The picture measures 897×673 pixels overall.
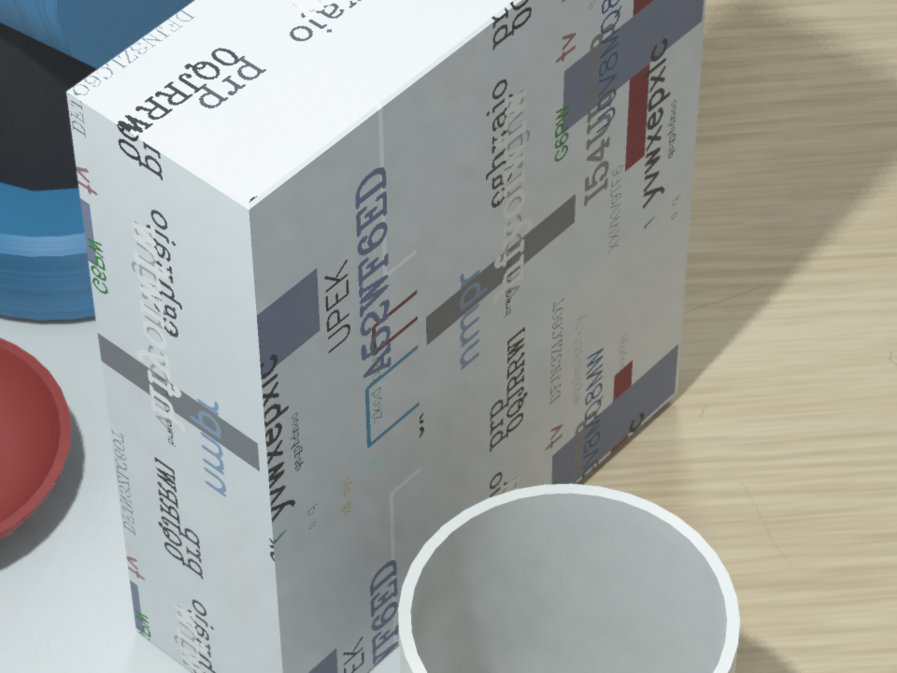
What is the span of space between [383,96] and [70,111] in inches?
2.81

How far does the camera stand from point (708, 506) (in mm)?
881

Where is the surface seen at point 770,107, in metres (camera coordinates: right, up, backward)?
(0.102, 0.073, -0.992)

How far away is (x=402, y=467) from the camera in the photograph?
79.3cm

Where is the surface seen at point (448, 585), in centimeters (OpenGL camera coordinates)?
(0.0, -6.2, -77.9)

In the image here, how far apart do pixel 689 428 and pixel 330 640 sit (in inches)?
5.69

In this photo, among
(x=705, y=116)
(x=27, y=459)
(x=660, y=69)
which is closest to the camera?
(x=660, y=69)

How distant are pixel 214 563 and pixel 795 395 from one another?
20.4cm

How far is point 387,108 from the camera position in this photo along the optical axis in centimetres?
69.9

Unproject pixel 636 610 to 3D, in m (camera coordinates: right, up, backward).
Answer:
(0.048, -0.070, -0.800)

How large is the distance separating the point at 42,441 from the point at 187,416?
0.137 metres

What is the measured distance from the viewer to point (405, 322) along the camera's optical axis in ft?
2.481

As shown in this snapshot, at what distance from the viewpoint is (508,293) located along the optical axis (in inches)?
31.13

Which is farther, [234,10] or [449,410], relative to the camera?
[449,410]

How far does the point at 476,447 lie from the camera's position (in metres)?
0.821

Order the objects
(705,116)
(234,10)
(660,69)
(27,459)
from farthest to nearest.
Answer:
(705,116), (27,459), (660,69), (234,10)

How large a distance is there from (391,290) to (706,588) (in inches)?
4.28

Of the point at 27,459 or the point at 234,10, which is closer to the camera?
the point at 234,10

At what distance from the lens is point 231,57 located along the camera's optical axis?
707 mm

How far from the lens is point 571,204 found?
79.3cm

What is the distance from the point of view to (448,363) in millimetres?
784

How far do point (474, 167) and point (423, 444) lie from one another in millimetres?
87
